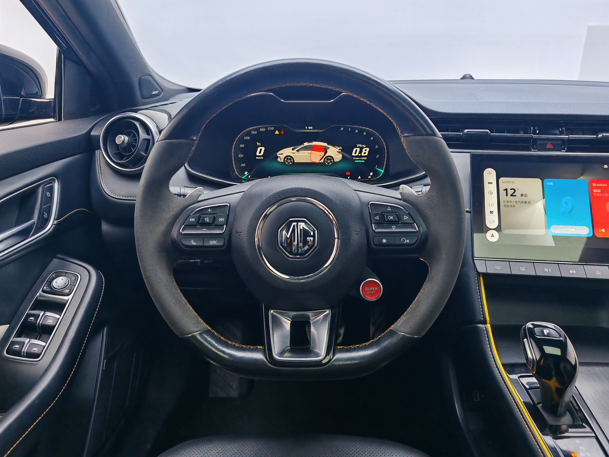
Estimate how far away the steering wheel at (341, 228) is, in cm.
54.8
